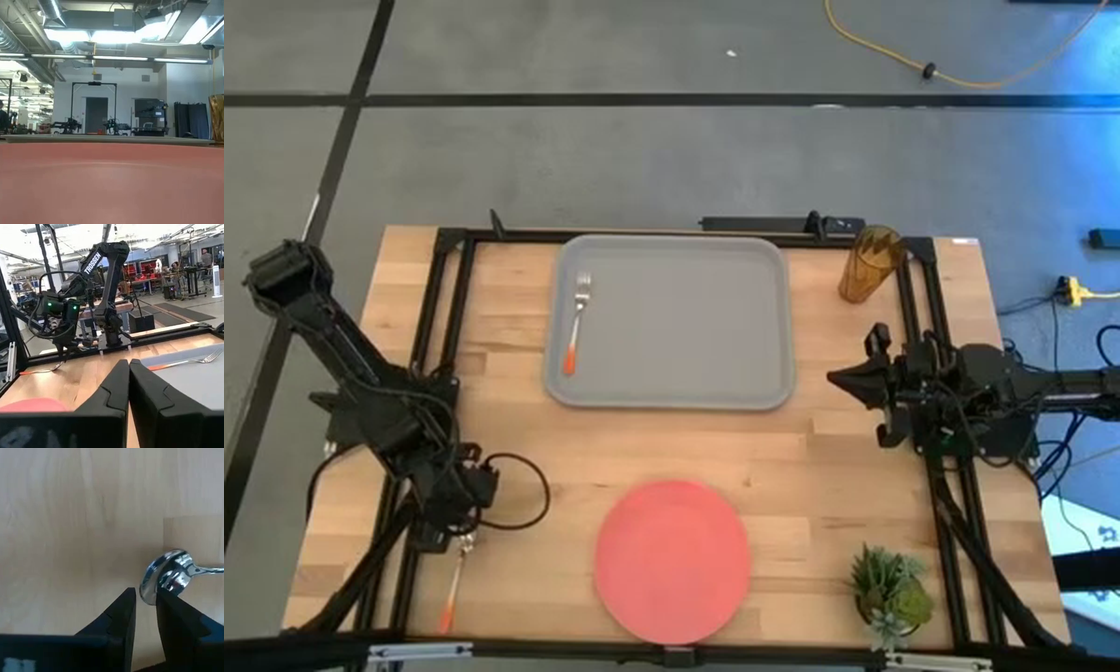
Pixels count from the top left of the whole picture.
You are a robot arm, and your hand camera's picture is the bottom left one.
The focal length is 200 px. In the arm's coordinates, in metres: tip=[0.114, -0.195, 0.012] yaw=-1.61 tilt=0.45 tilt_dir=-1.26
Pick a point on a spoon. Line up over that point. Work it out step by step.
Spoon: at (172, 572)
Going straight down, the gripper lands at: (122, 583)
Offset right in the picture ≈ 0.034 m
Offset up in the picture ≈ 0.006 m
Picture right, in the arm's axes = (cos(yaw), sin(yaw)) = (cos(-1.61), sin(-1.61)) = (-0.039, -0.999)
Picture up, in the arm's axes = (-sin(yaw), cos(yaw)) = (0.999, -0.039)
Move = offset right × picture right + offset up × picture up = 0.034 × (-0.039, -0.999) + 0.006 × (0.999, -0.039) = (0.005, -0.034) m
Goal = tip + move = (0.114, -0.195) + (0.005, -0.034) = (0.119, -0.229) m
Distance to move = √(0.005² + (-0.034)²) = 0.034 m
Lined up to begin with (within 0.02 m)? 0.034 ≥ 0.02, so no
